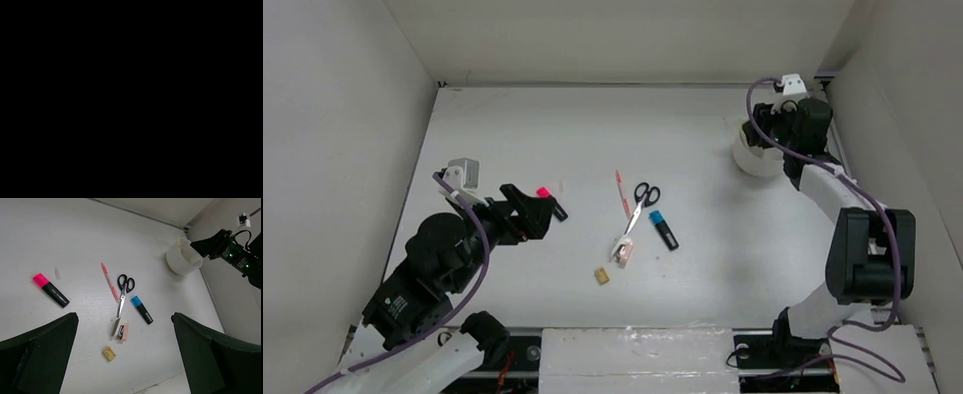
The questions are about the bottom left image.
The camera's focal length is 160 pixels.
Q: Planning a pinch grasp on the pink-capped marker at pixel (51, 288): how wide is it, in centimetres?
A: Something like 3 centimetres.
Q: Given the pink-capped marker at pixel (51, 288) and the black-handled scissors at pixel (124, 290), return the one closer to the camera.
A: The nearer one is the pink-capped marker.
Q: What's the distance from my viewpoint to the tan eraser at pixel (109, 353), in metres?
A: The tan eraser at pixel (109, 353) sits about 0.42 metres away.
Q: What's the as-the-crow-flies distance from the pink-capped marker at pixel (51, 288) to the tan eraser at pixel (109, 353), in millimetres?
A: It's about 226 millimetres.
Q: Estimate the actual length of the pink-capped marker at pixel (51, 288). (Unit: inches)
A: Probably 4 inches.
